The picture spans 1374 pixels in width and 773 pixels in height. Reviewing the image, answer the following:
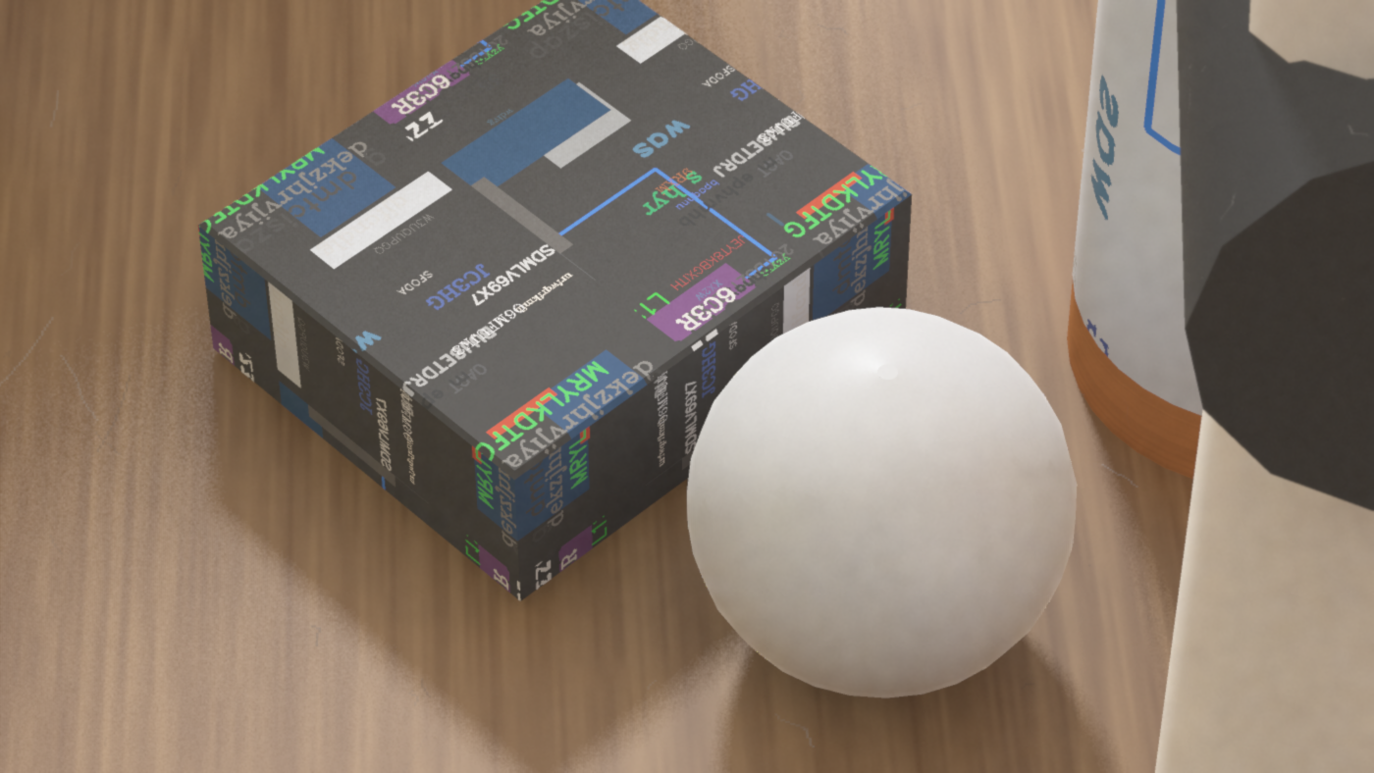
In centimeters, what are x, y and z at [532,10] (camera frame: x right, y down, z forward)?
(-2.5, -6.1, 69.4)

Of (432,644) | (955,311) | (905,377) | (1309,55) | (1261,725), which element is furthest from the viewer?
(955,311)

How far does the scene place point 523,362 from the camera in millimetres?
642

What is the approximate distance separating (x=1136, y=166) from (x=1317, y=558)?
0.577ft

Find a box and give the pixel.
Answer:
(546,275)

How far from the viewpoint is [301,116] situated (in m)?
0.720

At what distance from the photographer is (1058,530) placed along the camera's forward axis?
61.2 centimetres

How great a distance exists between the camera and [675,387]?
0.647 m

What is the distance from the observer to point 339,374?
65.4 cm

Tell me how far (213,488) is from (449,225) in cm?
5.5

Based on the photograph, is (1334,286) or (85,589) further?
(85,589)

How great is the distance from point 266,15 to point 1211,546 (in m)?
0.302

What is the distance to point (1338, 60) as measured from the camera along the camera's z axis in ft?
1.345

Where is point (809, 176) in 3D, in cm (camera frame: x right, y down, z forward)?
(1.9, -3.3, 66.8)

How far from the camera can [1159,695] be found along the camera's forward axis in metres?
0.638

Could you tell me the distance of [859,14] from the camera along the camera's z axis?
0.736 m

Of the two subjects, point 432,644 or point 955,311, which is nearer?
point 432,644

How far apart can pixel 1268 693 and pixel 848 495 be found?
0.414 feet
